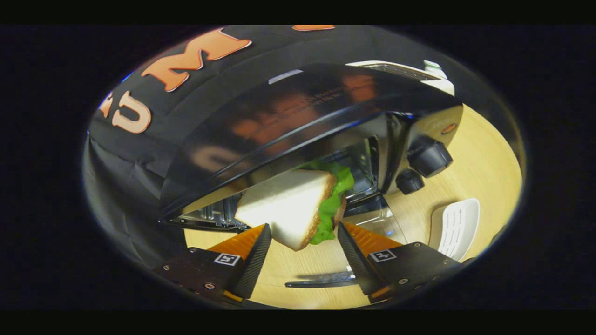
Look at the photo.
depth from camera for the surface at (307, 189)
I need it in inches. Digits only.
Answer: 5.8
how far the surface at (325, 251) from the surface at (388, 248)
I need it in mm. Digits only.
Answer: 164
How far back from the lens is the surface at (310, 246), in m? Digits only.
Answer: 0.234
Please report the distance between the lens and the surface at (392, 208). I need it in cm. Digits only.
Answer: 20.1
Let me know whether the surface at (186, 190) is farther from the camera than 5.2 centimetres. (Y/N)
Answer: Y
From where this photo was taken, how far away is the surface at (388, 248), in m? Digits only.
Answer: 0.081
